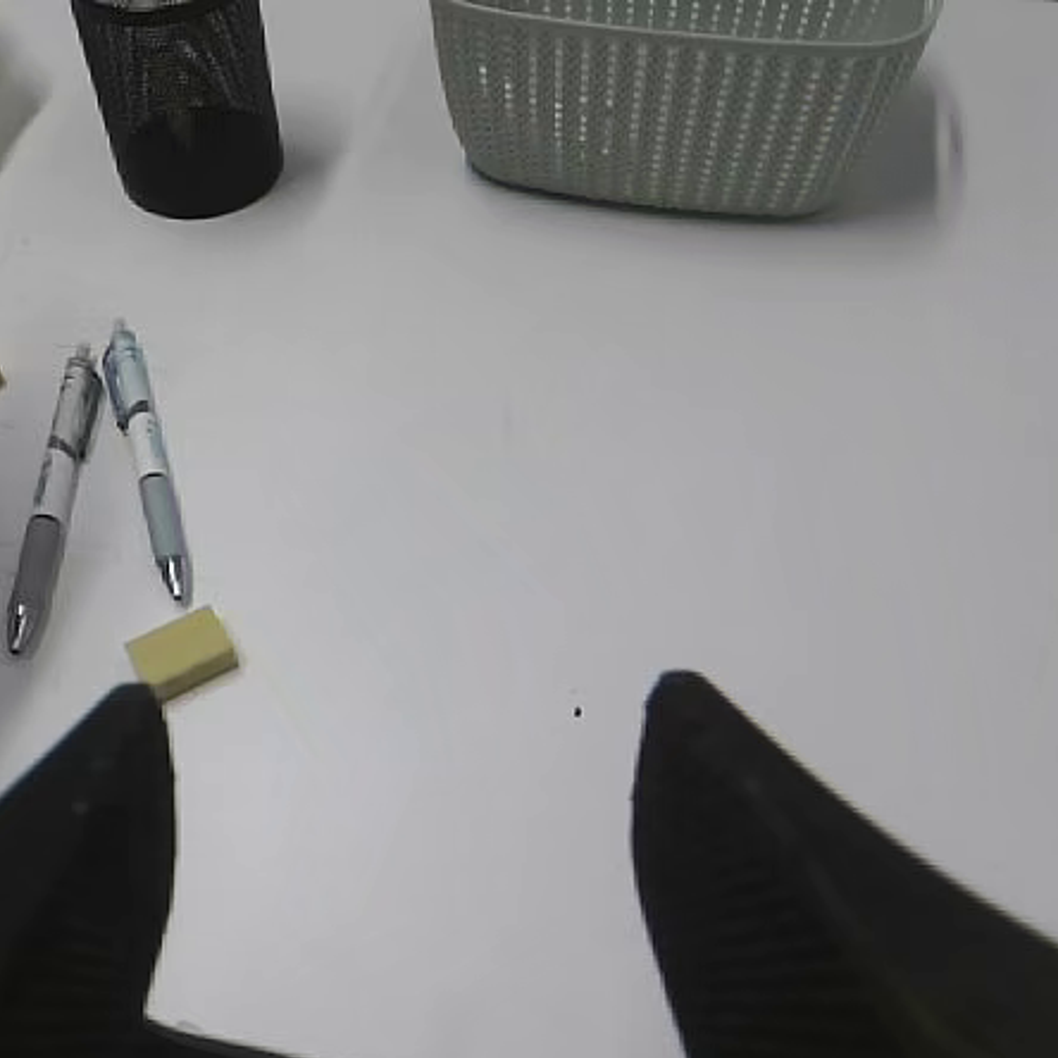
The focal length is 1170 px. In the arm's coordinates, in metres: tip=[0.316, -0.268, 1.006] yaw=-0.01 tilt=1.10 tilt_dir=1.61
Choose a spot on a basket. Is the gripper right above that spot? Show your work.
Basket: at (670, 106)
Spot straight below the gripper: below the picture
Error right in the picture ≈ 0.095 m
Error up in the picture ≈ 0.349 m
Picture right, in the arm's axes = (cos(yaw), sin(yaw)) = (cos(-0.01), sin(-0.01)) = (1.000, -0.010)
Picture up, in the arm's axes = (-sin(yaw), cos(yaw)) = (0.010, 1.000)
Move = error right × picture right + error up × picture up = 0.095 × (1.000, -0.010) + 0.349 × (0.010, 1.000) = (0.098, 0.348) m
Target = tip + move = (0.316, -0.268) + (0.098, 0.348) = (0.414, 0.080) m
Length of the move = √(0.098² + 0.348²) = 0.362 m
Lined up (within 0.02 m)? 0.362 ≥ 0.02, so no
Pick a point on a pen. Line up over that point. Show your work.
Pen: at (77, 406)
Spot straight below the gripper: below the picture
Error right in the picture ≈ -0.136 m
Error up in the picture ≈ 0.255 m
Picture right, in the arm's axes = (cos(yaw), sin(yaw)) = (cos(-0.01), sin(-0.01)) = (1.000, -0.010)
Picture up, in the arm's axes = (-sin(yaw), cos(yaw)) = (0.010, 1.000)
Move = error right × picture right + error up × picture up = -0.136 × (1.000, -0.010) + 0.255 × (0.010, 1.000) = (-0.133, 0.256) m
Target = tip + move = (0.316, -0.268) + (-0.133, 0.256) = (0.183, -0.012) m
Length of the move = √((-0.133)² + 0.256²) = 0.288 m
Lined up before the move (within 0.02 m)? 0.288 ≥ 0.02, so no
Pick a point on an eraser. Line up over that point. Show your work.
Eraser: at (189, 654)
Spot straight below the gripper: below the picture
Error right in the picture ≈ -0.082 m
Error up in the picture ≈ 0.141 m
Picture right, in the arm's axes = (cos(yaw), sin(yaw)) = (cos(-0.01), sin(-0.01)) = (1.000, -0.010)
Picture up, in the arm's axes = (-sin(yaw), cos(yaw)) = (0.010, 1.000)
Move = error right × picture right + error up × picture up = -0.082 × (1.000, -0.010) + 0.141 × (0.010, 1.000) = (-0.081, 0.142) m
Target = tip + move = (0.316, -0.268) + (-0.081, 0.142) = (0.235, -0.126) m
Length of the move = √((-0.081)² + 0.142²) = 0.163 m
Lined up before the move (within 0.02 m)? 0.163 ≥ 0.02, so no
